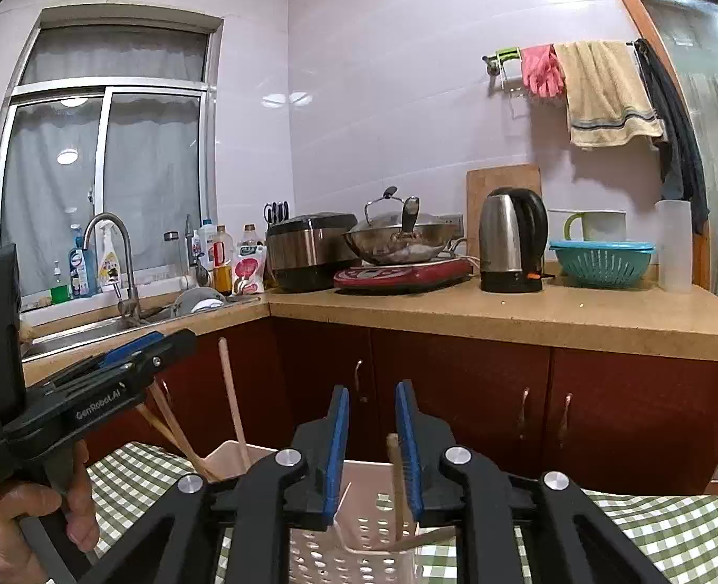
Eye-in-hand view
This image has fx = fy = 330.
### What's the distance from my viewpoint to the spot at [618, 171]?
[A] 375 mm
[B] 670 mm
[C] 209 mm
B

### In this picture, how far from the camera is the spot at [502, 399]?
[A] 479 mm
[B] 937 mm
A

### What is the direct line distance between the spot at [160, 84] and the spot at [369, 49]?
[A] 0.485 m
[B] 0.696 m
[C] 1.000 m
C

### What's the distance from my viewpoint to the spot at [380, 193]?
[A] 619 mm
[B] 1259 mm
B

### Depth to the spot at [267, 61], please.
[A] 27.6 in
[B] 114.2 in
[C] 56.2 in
C

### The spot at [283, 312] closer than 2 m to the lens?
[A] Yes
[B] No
A

